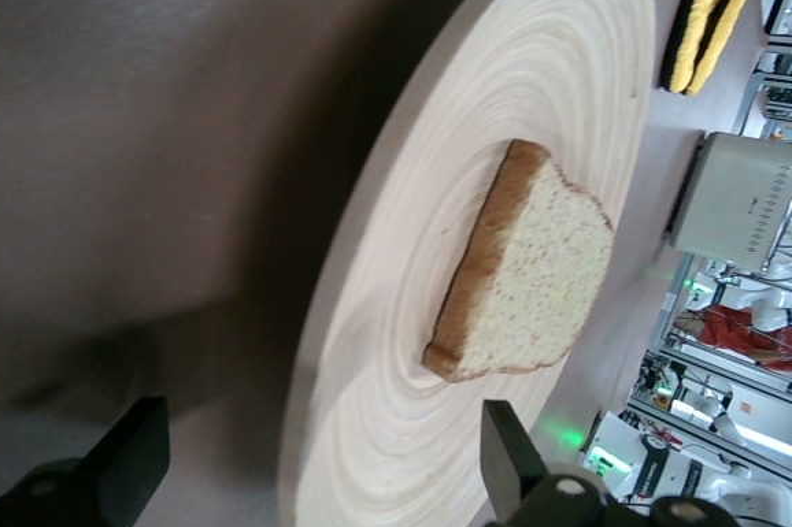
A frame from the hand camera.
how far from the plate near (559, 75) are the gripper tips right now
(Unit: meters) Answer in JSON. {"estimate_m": 0.195}
